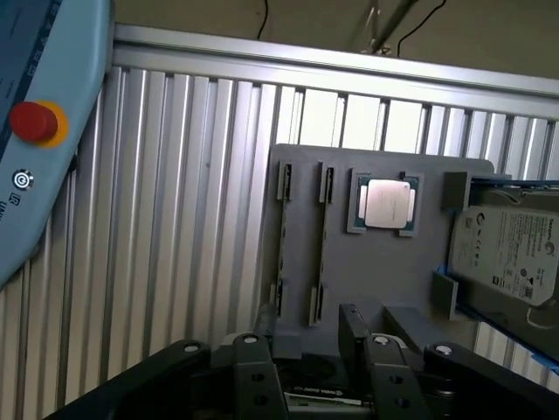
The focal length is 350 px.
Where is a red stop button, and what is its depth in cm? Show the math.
Location: (33, 122)
Edges: (27, 141), (39, 104)
Span in the image = √((39 − 27)² + (141 − 104)²) = 39 px
Actual span ≈ 2.9 cm
Distance from the camera = focal length × actual span / span in the image = 350 × 2.9 / 39 = 26.0 cm
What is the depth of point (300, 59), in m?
0.31
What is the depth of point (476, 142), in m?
0.32
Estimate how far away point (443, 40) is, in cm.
112.4
